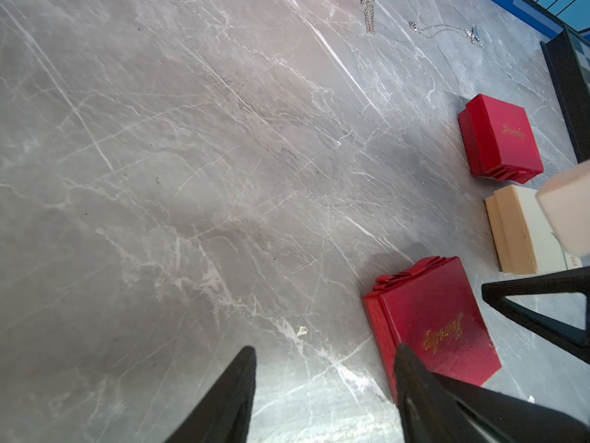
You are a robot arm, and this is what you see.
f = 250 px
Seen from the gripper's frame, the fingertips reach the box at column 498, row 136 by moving 7.5in right, 1.5in up and 8.7in forward.
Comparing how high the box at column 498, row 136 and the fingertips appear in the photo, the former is higher.
